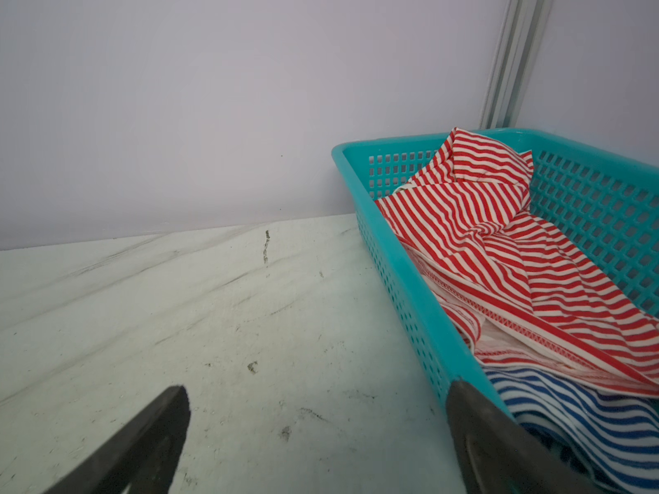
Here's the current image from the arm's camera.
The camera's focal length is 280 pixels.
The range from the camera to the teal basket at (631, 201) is 255 millimeters.
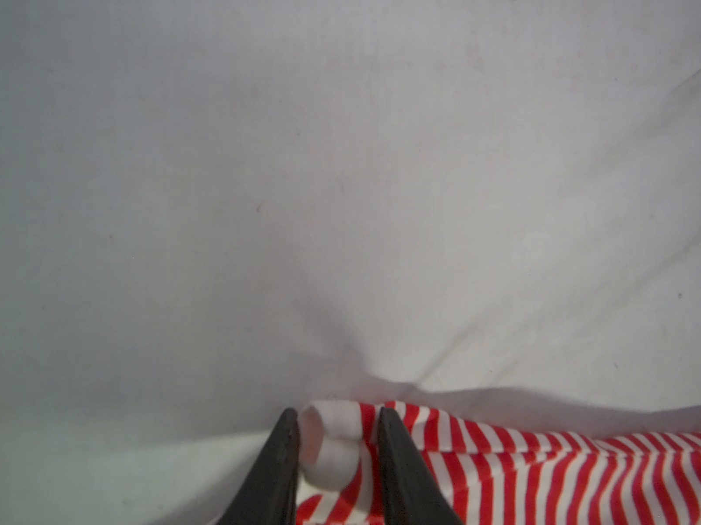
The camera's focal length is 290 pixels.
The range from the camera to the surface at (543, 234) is 112 millimeters.
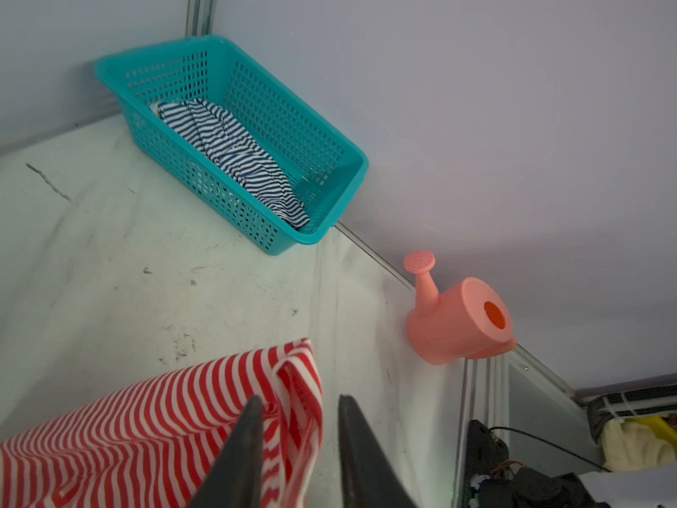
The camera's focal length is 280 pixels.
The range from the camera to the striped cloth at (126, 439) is 182 millimeters.
